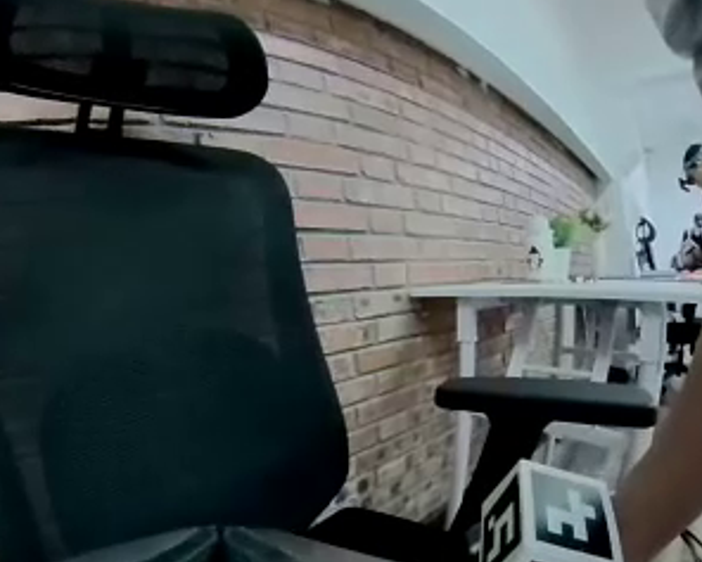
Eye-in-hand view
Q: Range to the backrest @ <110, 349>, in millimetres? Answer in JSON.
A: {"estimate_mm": 308}
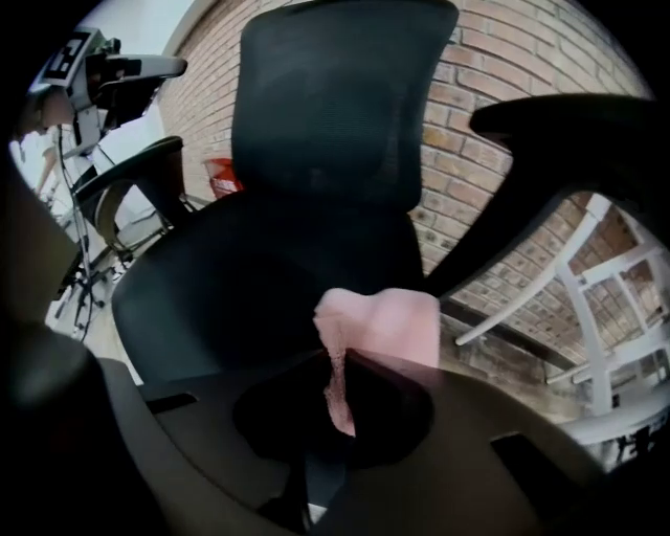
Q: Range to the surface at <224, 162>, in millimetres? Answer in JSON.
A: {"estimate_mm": 474}
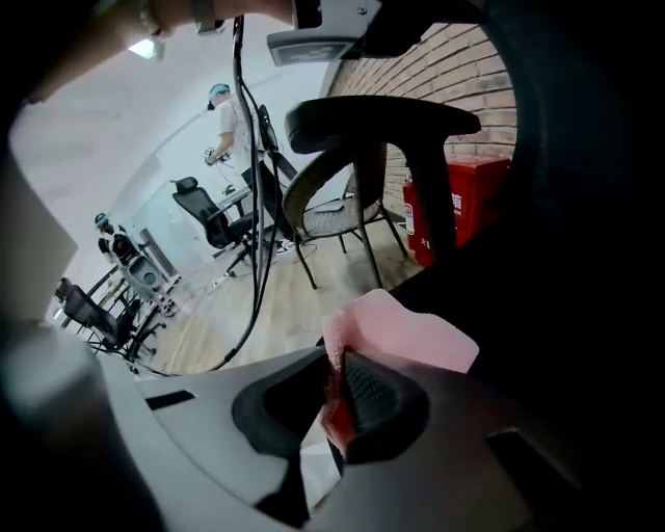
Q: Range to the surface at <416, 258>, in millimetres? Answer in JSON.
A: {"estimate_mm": 878}
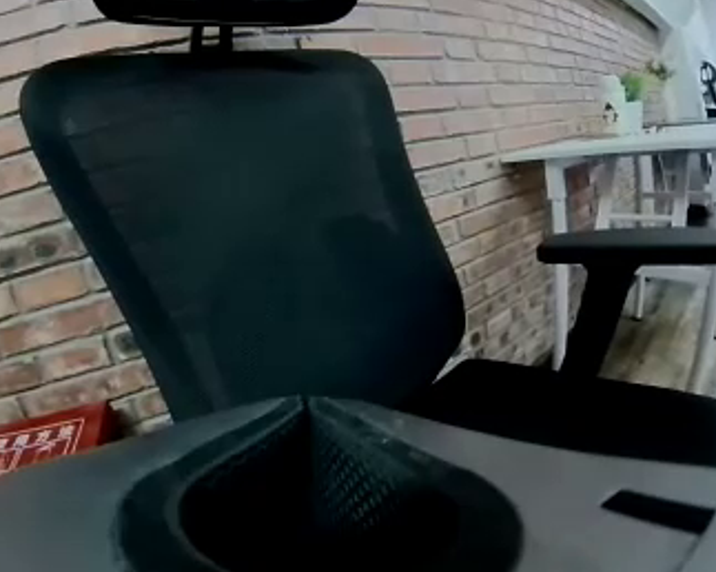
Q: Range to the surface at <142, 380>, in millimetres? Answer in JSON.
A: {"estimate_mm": 526}
